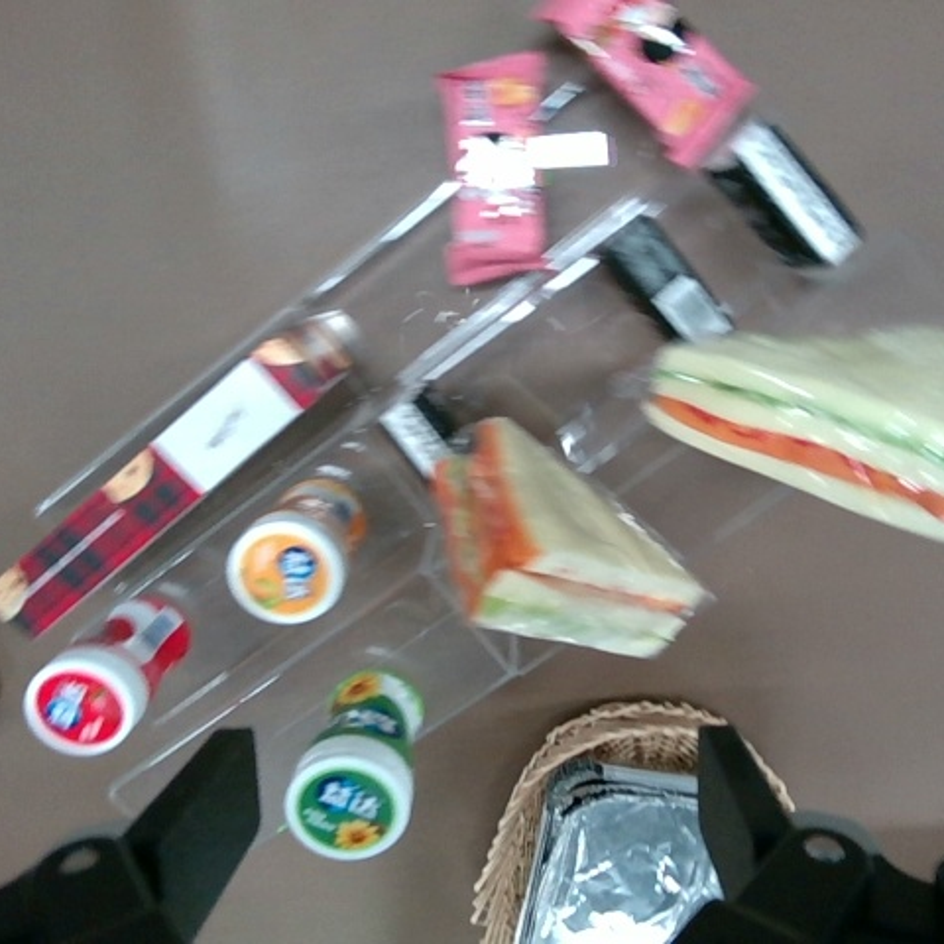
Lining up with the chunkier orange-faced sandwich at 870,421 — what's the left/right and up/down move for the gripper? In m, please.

0.14 right and 0.05 up

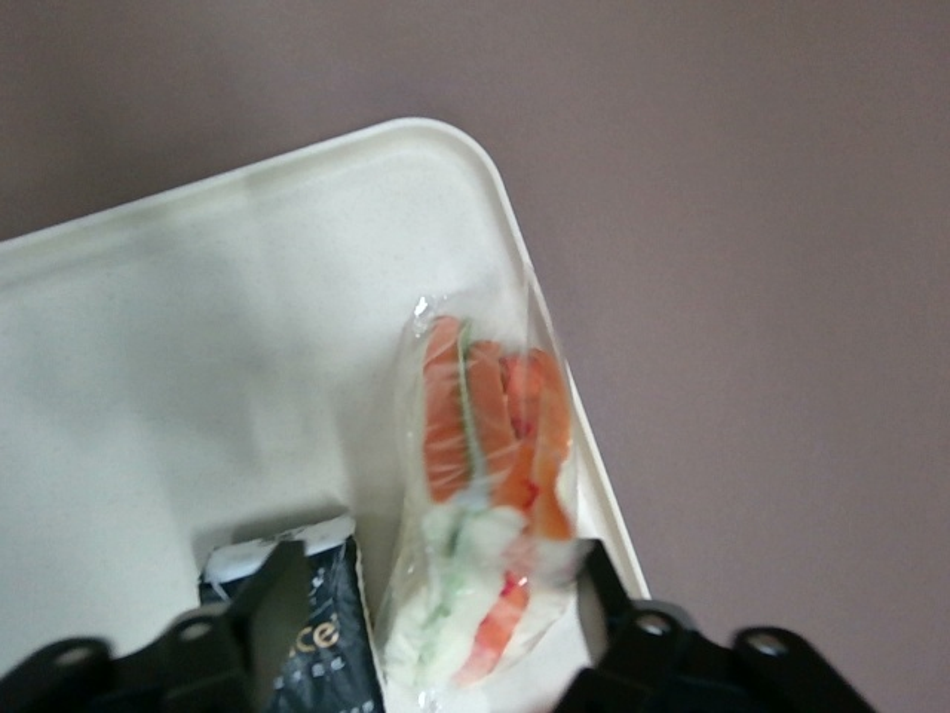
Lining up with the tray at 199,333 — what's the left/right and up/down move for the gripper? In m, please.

0.10 left and 0.05 up

